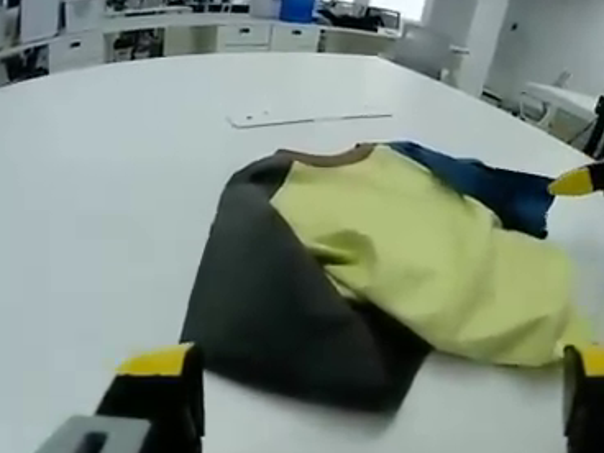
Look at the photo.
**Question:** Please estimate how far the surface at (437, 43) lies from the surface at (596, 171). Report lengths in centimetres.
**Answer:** 289.1

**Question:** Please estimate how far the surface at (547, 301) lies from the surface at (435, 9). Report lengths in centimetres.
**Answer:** 480.1

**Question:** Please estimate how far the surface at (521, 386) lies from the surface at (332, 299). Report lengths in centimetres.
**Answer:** 13.8

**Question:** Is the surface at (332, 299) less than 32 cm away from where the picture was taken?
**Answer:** Yes.

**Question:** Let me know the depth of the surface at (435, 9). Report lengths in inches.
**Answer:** 144.8

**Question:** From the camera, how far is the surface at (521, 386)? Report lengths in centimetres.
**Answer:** 17.4

